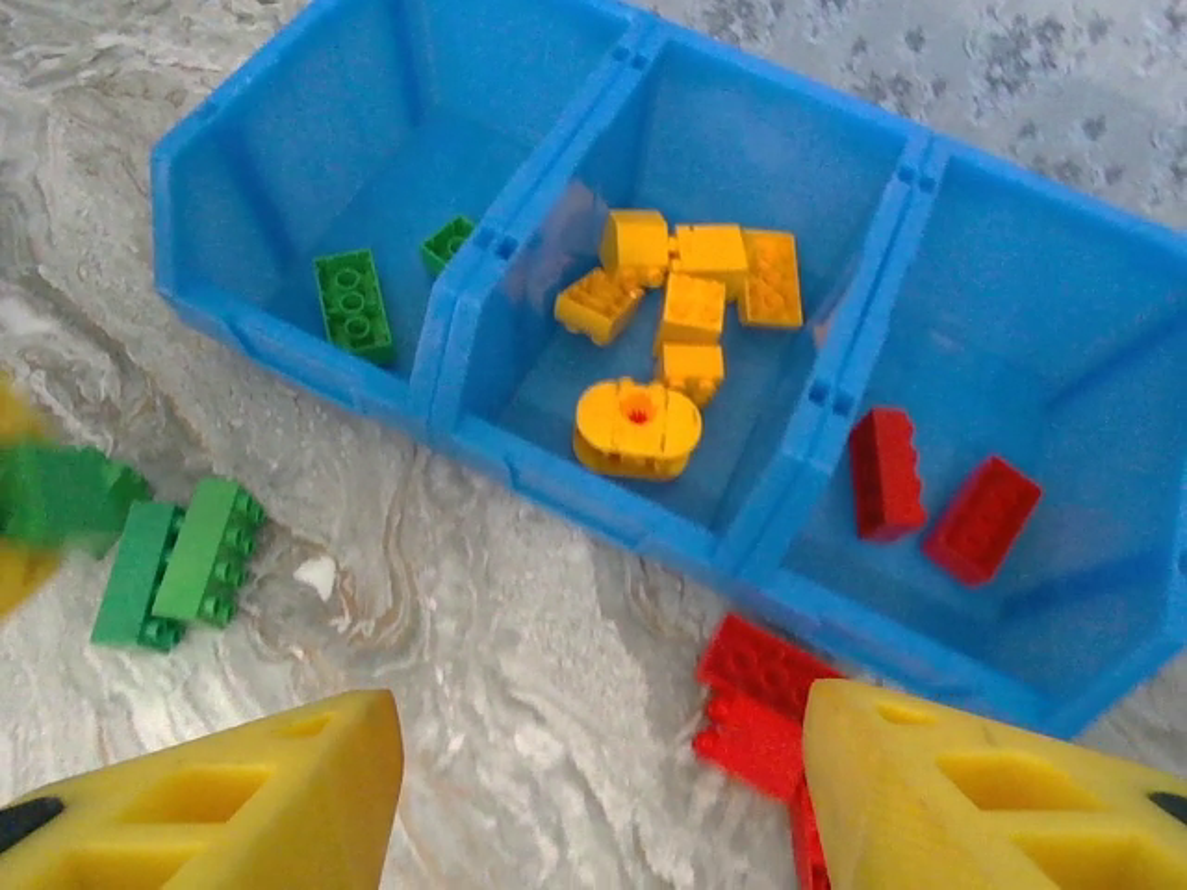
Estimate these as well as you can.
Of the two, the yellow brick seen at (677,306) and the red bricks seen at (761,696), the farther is the yellow brick.
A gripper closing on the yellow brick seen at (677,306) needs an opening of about 35 millimetres.
